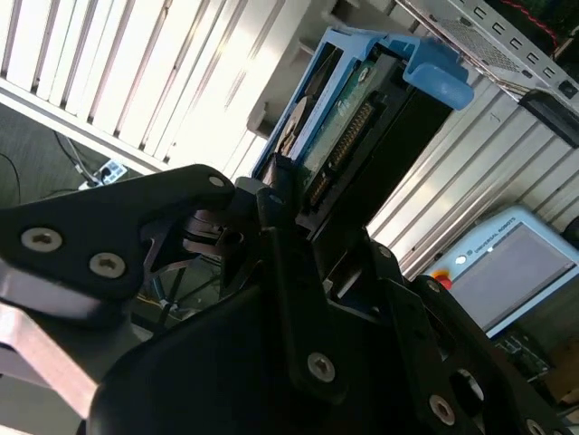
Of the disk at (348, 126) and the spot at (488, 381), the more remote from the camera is the disk at (348, 126).
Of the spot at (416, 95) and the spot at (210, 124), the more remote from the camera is the spot at (210, 124).
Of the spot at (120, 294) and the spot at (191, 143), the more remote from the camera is the spot at (191, 143).
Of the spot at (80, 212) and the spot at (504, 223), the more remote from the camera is the spot at (504, 223).
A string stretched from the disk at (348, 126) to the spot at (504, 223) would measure five hundred fifty-one millimetres.
